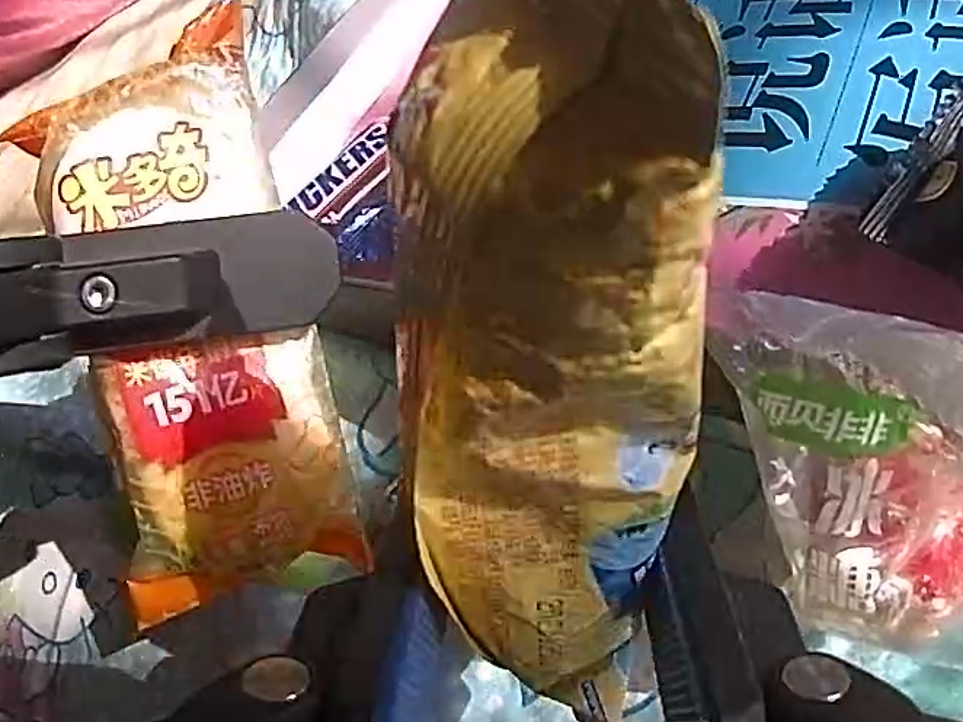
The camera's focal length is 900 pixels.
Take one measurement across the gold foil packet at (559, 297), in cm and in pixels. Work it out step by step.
Real span ≈ 3.1 cm
Opposite edges: (398, 282), (703, 312)
Apparent span = sqrt((703 - 398)^2 + (312 - 282)^2) = 306 px
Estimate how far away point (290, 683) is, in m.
0.078
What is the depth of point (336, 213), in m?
0.242
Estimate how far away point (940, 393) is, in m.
0.097
